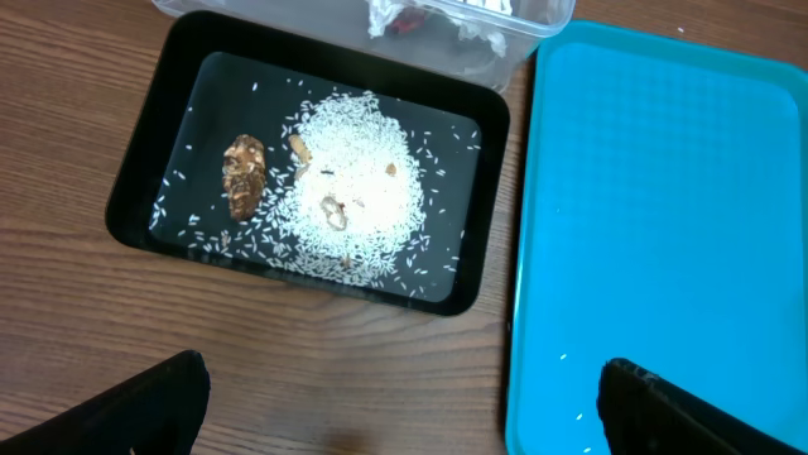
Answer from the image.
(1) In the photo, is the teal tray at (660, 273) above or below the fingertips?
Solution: Above
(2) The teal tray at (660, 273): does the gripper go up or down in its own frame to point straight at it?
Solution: Down
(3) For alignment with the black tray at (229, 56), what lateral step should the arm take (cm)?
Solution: Left by 14.9 cm
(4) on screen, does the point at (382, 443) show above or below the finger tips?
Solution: Below
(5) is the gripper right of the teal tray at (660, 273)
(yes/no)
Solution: No
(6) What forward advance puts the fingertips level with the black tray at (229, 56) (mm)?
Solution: Approximately 301 mm
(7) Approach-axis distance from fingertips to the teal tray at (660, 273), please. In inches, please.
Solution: Approximately 9.6 in
